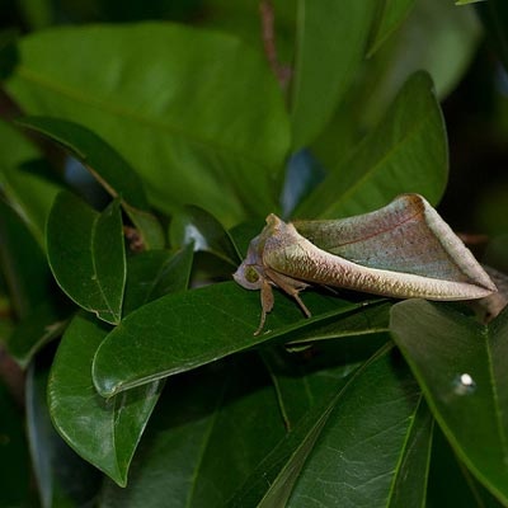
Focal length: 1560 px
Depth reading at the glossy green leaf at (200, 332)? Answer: Measured from the camera, the glossy green leaf at (200, 332) is 28.3 cm away.
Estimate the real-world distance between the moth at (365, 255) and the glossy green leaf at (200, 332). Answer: The segment joining the moth at (365, 255) and the glossy green leaf at (200, 332) has a length of 3.7 cm.
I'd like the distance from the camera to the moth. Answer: The moth sits 30.0 cm from the camera.
